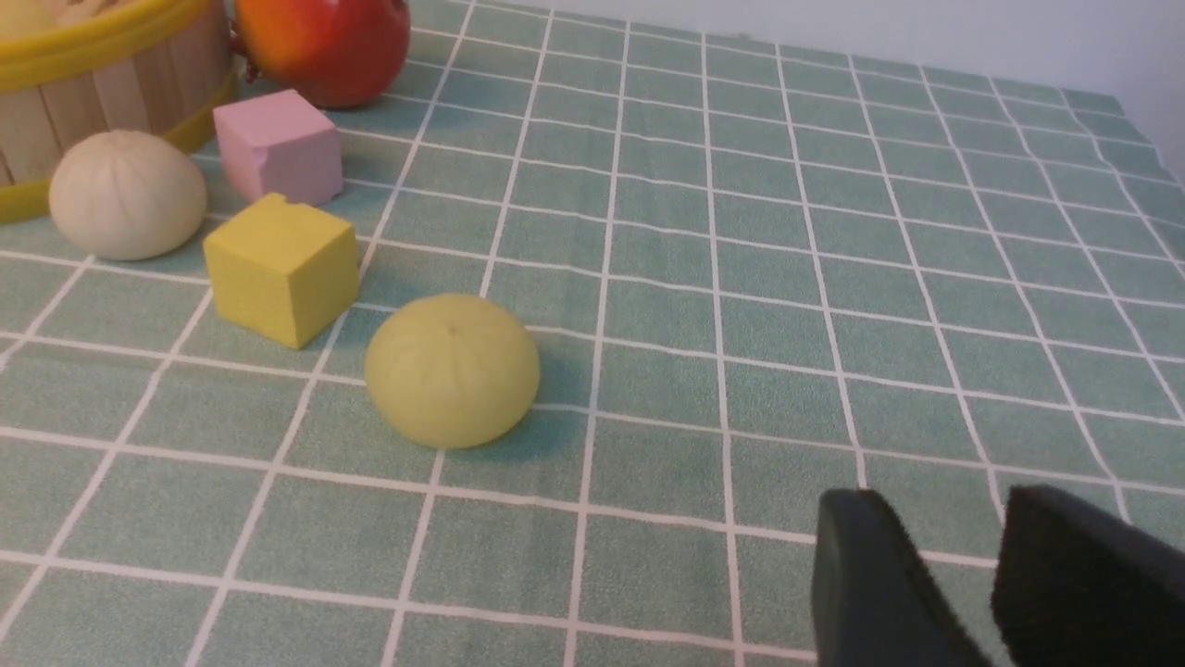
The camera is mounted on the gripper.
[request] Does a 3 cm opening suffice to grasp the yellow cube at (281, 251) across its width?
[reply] no
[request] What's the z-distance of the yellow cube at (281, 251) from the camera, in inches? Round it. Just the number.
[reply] 11
